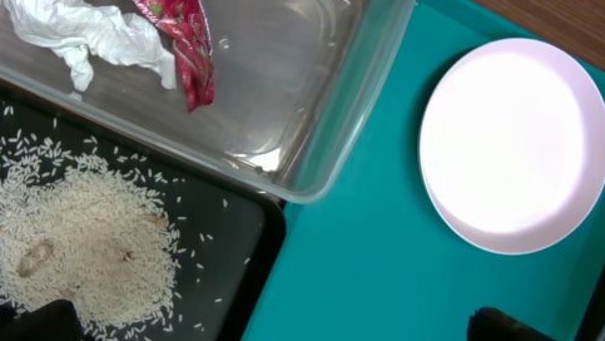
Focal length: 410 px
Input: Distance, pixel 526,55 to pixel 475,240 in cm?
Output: 17.0
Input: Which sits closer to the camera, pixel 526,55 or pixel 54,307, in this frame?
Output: pixel 54,307
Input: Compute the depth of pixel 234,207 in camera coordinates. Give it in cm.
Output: 33.2
